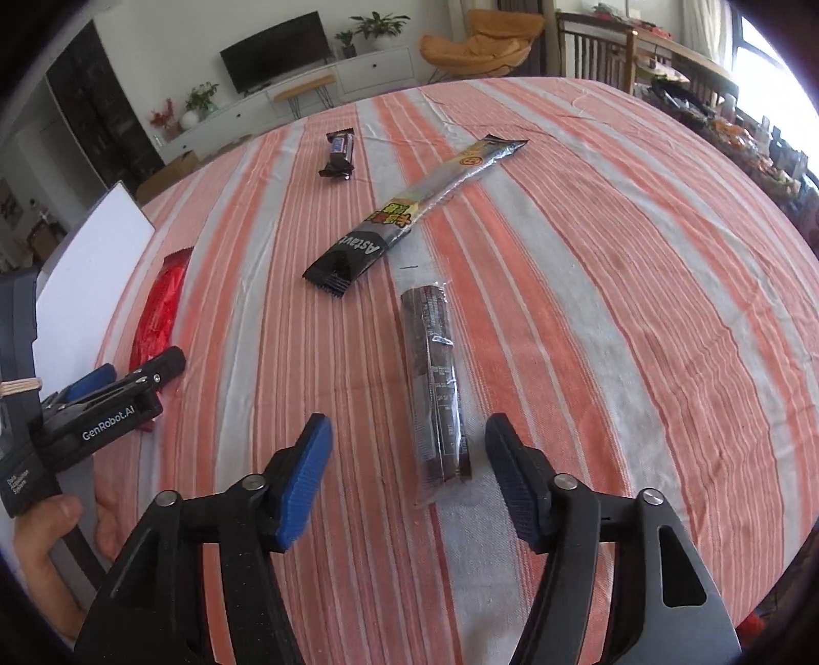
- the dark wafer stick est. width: 1.9 cm.
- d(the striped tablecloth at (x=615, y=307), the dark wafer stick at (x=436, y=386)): 10.6 cm.
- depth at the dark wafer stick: 12.1 cm.
